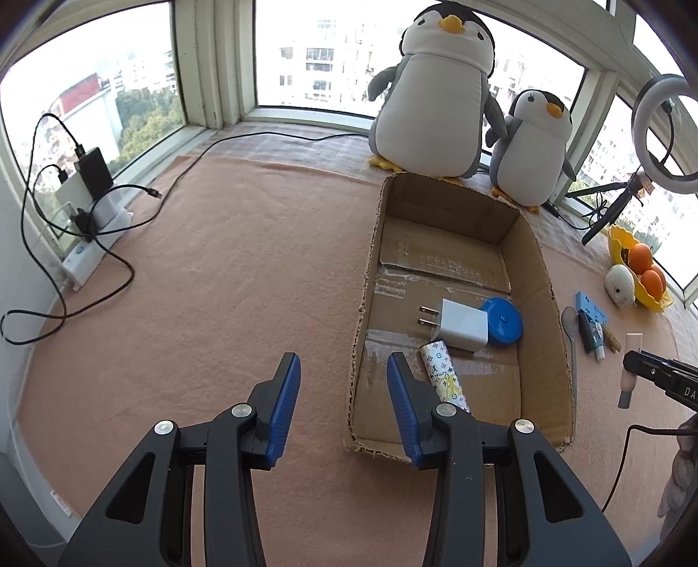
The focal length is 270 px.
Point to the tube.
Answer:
(628, 383)

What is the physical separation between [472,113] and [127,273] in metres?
0.49

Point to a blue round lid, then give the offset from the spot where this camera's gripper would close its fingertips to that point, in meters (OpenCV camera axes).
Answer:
(504, 322), offset (0.152, -0.005, 0.091)

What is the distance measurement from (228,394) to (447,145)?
402 millimetres

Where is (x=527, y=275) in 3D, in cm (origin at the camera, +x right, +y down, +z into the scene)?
(19.0, -1.5, 23.3)

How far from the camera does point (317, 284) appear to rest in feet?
0.82

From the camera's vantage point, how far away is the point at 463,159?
1.128 ft

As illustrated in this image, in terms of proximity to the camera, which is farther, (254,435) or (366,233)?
(366,233)

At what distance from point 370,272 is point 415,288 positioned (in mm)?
77

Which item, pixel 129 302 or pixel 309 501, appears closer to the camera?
pixel 309 501

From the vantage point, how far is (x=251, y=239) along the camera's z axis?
274mm

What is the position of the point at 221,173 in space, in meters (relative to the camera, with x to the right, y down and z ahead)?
(-0.185, -0.176, 0.347)

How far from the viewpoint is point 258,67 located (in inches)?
15.59

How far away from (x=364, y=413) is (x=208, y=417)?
0.392 ft

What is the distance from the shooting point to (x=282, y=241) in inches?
10.83

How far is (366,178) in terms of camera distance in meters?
0.36

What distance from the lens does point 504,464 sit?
0.198 ft

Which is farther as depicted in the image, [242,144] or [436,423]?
[242,144]

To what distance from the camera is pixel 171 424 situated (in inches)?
2.55
